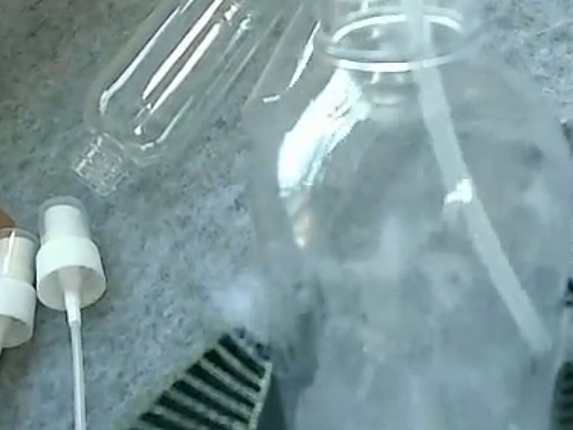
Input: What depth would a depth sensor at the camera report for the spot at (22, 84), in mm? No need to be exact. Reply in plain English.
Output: I'd say 364 millimeters.
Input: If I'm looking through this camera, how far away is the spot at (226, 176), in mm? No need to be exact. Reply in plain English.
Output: Roughly 267 millimeters from the viewpoint.
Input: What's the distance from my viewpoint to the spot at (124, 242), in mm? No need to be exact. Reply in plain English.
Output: Close to 272 millimeters.
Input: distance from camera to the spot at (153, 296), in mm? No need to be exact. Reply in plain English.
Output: Roughly 251 millimeters.
